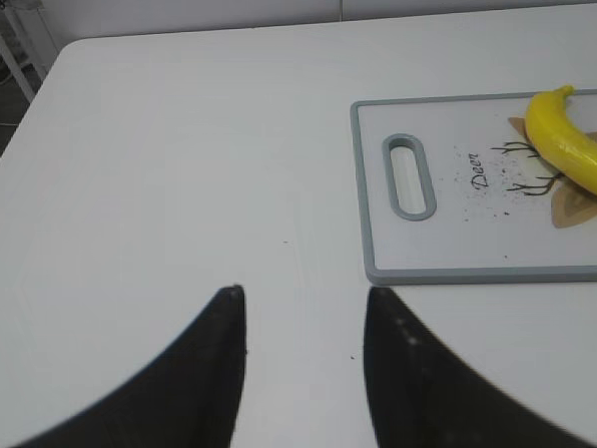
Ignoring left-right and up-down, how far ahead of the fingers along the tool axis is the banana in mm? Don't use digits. three hundred twenty-four millimetres
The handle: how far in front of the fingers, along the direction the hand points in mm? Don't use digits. three hundred eighty-four millimetres
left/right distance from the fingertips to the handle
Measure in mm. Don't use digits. ninety-six millimetres to the right
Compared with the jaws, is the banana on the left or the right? right
